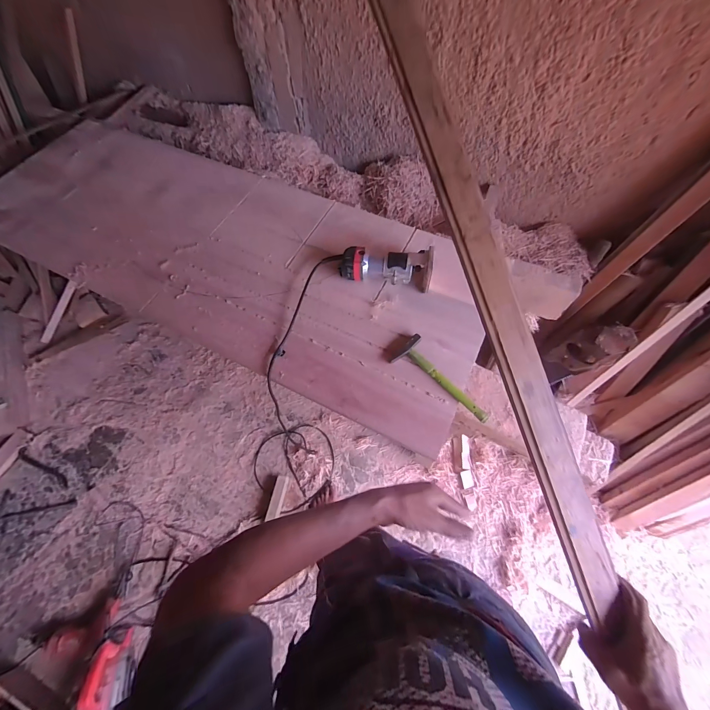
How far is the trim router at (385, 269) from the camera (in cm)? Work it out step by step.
Endpoints: (340, 257), (432, 270)
Physical size: about 23.4 cm
Size in pixels = sqrt((432 - 340)^2 + (270 - 257)^2) = 93 px
Focal length: about 320 px
Depth = focal length * physical size / size in pixels = 320 * 23.4 / 93 = 80.5 cm
